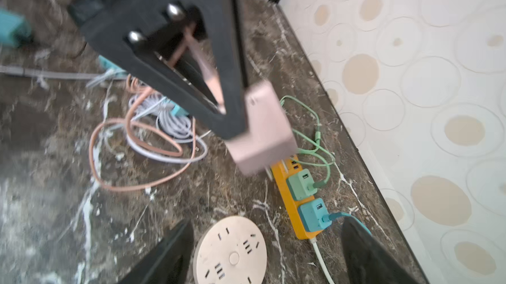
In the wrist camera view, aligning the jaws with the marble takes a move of 0.23 m to the left and 0.13 m down.
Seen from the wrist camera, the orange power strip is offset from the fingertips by 0.03 m to the right.
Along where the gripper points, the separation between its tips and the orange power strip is 0.22 m.
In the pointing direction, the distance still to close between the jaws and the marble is 0.09 m.
